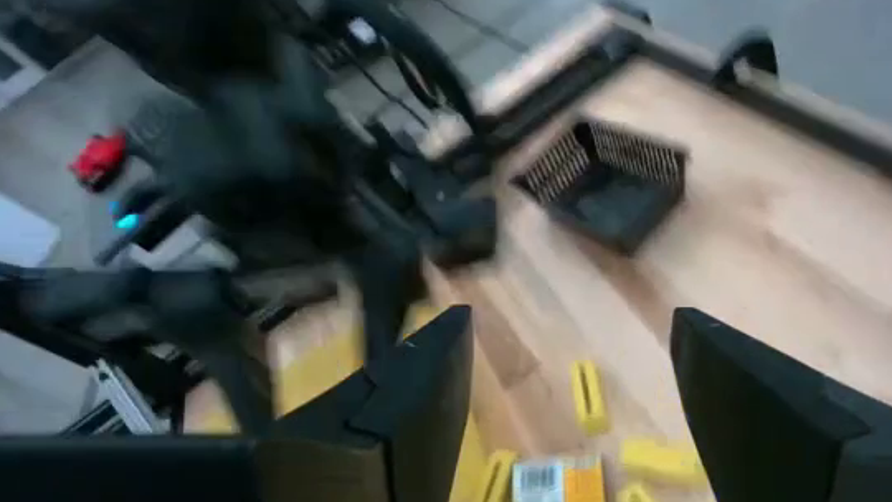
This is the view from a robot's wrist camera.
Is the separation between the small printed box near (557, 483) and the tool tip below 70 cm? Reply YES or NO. YES
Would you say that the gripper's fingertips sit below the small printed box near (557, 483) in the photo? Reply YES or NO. NO
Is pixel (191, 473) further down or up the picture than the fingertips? down
